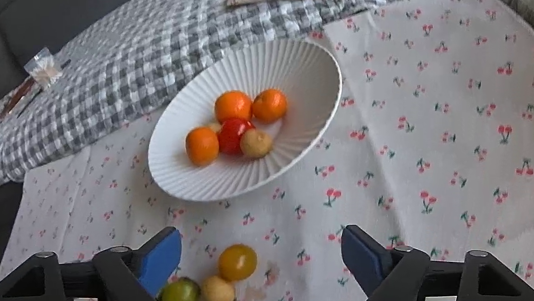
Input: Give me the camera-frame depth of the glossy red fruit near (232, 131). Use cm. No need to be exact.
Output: 33 cm
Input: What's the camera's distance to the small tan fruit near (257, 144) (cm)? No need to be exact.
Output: 31 cm
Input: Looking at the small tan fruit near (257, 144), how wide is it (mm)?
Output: 29 mm
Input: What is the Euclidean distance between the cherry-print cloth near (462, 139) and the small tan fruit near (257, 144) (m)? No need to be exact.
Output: 0.18 m
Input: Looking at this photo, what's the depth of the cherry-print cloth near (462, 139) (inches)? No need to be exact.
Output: 10 in
